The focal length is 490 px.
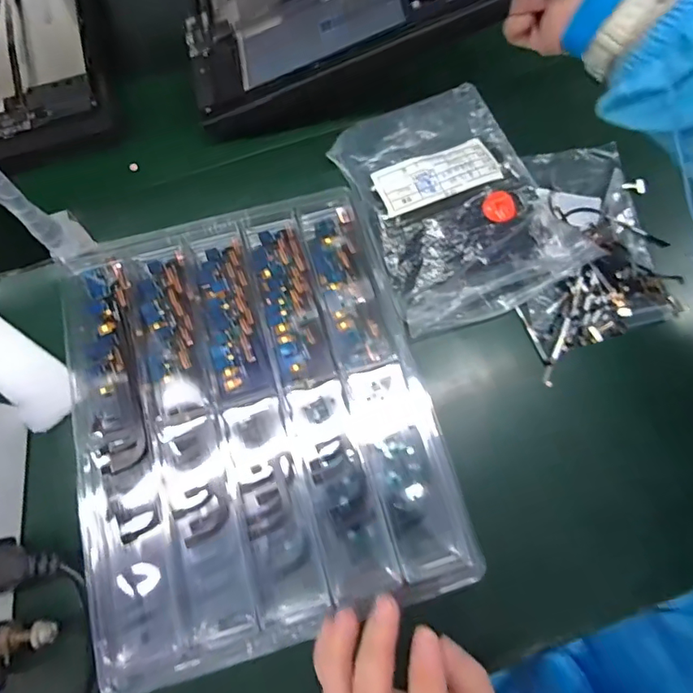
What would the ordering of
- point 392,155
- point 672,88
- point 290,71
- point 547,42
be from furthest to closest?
point 392,155 → point 290,71 → point 547,42 → point 672,88

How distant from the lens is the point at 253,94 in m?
0.362

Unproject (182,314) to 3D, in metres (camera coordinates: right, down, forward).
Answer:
(-0.117, -0.024, 0.345)

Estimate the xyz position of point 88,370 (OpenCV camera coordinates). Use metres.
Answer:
(-0.175, 0.015, 0.332)

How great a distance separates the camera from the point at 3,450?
0.318 m

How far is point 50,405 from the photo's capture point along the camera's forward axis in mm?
350

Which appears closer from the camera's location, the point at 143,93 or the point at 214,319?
the point at 214,319

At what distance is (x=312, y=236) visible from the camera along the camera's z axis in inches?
14.39

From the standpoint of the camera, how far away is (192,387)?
330mm

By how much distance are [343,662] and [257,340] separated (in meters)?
0.186

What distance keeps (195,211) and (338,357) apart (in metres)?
0.188

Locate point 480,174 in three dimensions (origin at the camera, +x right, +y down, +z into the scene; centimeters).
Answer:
(10.0, -13.1, 36.4)

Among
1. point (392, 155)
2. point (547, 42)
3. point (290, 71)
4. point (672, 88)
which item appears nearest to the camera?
point (672, 88)

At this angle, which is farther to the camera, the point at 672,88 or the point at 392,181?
the point at 392,181

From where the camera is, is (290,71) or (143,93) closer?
(290,71)

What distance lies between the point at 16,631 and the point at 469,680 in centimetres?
24.5

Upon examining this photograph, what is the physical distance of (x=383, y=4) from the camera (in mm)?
326

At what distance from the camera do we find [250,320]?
1.125 ft

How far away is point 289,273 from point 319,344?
58mm

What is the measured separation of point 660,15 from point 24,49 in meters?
0.483

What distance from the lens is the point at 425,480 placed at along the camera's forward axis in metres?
0.323

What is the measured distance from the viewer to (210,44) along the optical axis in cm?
37.6

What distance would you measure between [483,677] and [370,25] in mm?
401
